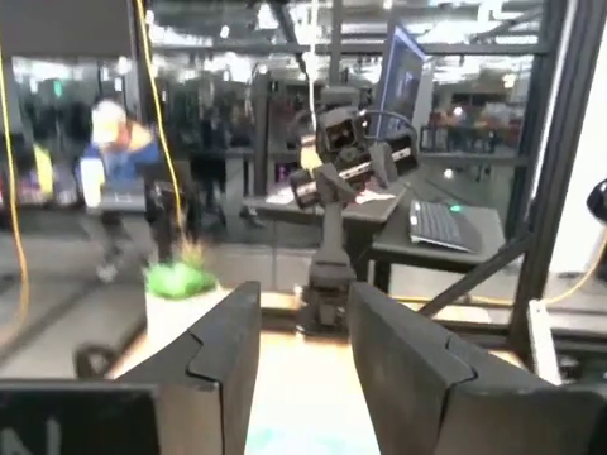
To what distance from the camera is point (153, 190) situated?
6.860 feet

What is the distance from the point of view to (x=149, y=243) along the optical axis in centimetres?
237.4

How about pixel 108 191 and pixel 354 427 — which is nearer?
pixel 354 427

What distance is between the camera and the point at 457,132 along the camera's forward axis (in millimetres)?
3270

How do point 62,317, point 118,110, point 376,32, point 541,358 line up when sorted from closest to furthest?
1. point 541,358
2. point 118,110
3. point 62,317
4. point 376,32

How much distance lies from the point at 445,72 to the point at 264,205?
248.7 centimetres

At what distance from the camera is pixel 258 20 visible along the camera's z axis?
10.006 feet

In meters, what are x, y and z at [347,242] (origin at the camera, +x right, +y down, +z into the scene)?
(0.118, 0.041, 1.155)

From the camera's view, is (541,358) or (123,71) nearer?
(541,358)

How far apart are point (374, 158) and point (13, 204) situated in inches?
81.38

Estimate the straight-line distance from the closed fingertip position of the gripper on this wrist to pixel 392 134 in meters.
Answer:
0.515

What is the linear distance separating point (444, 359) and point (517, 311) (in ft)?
2.731

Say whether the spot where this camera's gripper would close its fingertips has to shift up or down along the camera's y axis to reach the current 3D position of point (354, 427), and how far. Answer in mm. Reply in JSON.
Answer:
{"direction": "down", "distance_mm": 270}

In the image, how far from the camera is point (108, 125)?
206.1cm

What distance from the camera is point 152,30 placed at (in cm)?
308.0

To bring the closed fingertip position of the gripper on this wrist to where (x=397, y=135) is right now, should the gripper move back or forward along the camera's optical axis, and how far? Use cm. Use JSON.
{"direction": "forward", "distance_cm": 47.3}

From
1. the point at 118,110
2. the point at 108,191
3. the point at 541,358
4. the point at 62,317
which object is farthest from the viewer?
the point at 62,317

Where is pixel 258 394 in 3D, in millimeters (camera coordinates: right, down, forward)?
(-72, 268, 646)

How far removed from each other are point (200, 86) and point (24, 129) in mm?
1470

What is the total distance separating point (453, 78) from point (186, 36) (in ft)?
6.734

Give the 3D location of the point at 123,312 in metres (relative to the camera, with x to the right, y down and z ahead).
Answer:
(-1.092, 0.517, 2.385)

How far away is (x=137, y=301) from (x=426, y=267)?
203.9cm

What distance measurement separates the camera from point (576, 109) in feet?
2.167

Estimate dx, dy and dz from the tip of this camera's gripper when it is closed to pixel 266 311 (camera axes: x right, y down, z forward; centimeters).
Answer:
(-8.2, 16.0, 76.5)

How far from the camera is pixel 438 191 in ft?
10.959

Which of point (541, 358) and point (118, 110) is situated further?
point (118, 110)

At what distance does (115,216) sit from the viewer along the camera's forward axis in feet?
6.340
